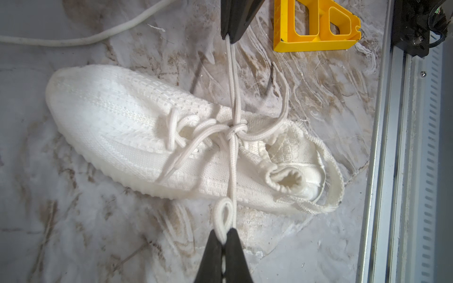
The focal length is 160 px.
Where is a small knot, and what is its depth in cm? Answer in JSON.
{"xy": [241, 127], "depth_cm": 10.9}
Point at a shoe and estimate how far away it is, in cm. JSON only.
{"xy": [129, 121], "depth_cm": 11.9}
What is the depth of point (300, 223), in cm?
18.3
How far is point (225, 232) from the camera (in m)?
0.084
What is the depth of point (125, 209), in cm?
14.2
